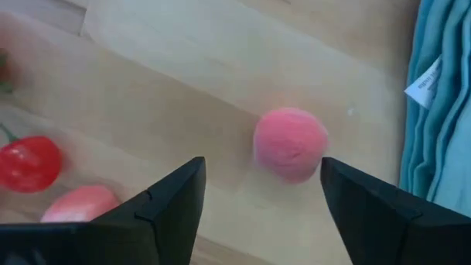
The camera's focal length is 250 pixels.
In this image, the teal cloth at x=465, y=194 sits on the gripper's right.
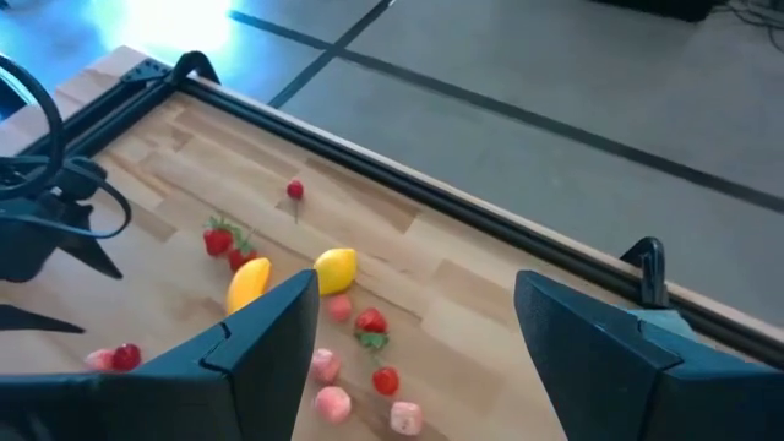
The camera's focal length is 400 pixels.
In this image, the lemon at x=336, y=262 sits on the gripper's left.
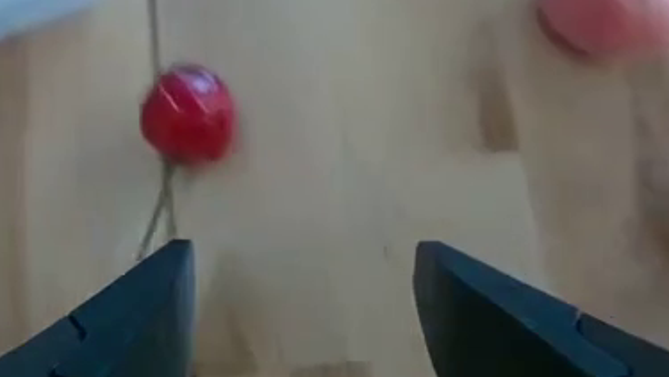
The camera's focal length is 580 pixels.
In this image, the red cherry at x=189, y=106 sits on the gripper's left.
